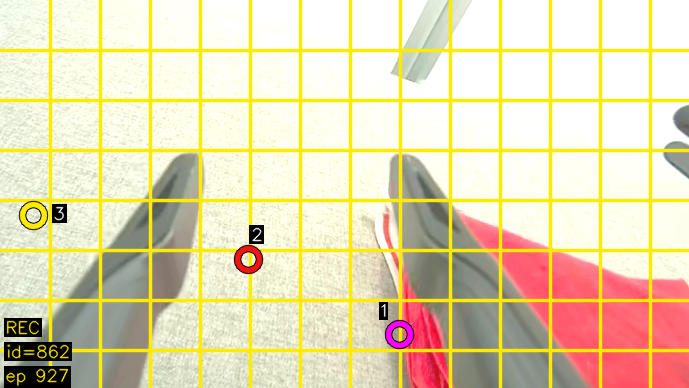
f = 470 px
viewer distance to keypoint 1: 236 millimeters
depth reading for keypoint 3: 194 millimeters
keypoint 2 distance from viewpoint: 227 millimeters
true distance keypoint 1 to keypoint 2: 81 millimeters
